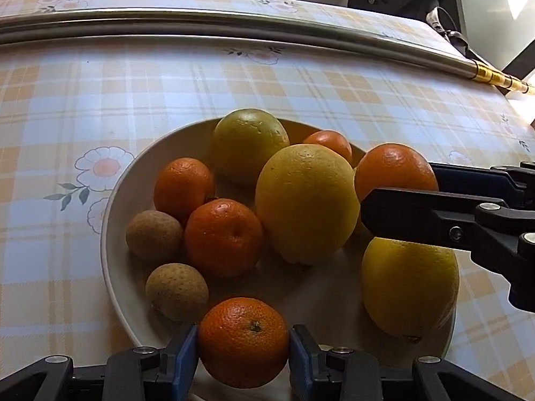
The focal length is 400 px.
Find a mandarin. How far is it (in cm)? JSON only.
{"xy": [389, 164], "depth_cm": 15.5}
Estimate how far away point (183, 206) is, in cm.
20.0
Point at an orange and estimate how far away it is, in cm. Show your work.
Location: (244, 340)
Edge pixels: (243, 297), (243, 387)
Span in the image = 387 - 297 = 90 px
Real span: about 3.1 cm
Depth = focal length * real span / span in the image = 400 * 3.1 / 90 = 13.8 cm
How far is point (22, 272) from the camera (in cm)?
18.7
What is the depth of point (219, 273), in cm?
18.9
